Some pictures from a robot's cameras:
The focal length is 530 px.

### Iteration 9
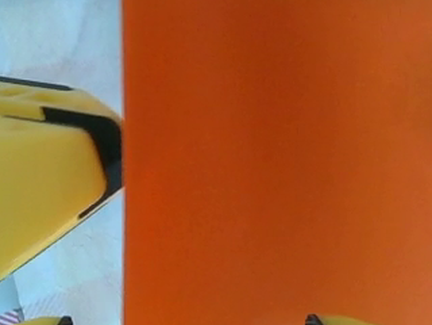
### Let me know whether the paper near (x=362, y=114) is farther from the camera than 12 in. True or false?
false

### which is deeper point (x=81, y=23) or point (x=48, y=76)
point (x=48, y=76)

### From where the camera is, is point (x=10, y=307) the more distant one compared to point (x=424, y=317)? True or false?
true


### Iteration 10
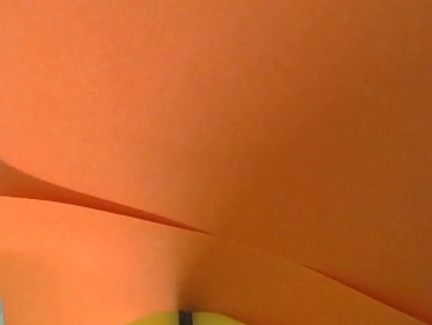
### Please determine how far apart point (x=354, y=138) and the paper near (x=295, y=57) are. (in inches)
0.5 in

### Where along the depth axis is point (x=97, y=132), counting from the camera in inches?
3.4 in

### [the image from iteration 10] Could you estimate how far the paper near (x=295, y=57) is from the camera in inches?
2.6 in

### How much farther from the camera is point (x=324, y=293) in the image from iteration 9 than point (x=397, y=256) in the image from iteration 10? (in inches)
3.3 in


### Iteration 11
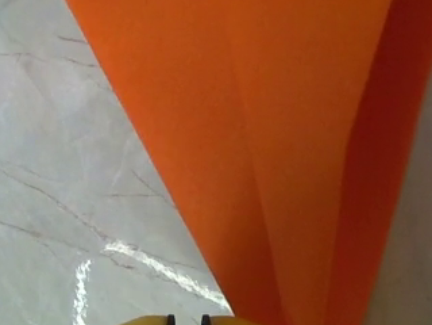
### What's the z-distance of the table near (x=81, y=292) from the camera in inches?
5.4 in

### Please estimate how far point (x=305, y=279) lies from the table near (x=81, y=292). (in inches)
2.7 in

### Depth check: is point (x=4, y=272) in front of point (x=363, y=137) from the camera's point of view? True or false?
false

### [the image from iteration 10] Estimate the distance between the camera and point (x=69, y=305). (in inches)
4.3 in


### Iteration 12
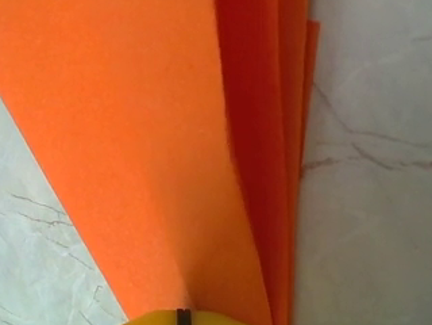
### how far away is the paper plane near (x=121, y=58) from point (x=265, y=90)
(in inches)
1.0 in

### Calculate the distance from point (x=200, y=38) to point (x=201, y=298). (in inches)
1.6 in

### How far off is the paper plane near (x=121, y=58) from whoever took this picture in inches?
3.2 in

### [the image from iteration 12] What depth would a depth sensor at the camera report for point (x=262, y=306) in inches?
3.2 in

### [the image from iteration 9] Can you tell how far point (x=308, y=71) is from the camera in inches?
5.3 in

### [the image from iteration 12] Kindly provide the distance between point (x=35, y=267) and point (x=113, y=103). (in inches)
2.3 in

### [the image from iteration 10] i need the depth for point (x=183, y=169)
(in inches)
3.2 in

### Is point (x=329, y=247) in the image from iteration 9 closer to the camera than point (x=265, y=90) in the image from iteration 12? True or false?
false

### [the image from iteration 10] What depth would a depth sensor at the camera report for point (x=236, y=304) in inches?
3.4 in

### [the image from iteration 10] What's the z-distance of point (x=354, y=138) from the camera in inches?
2.6 in

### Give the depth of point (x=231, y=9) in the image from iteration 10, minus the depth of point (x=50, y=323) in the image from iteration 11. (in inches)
-3.3 in

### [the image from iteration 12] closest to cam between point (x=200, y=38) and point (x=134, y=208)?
point (x=200, y=38)

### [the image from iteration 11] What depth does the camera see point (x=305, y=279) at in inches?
3.5 in

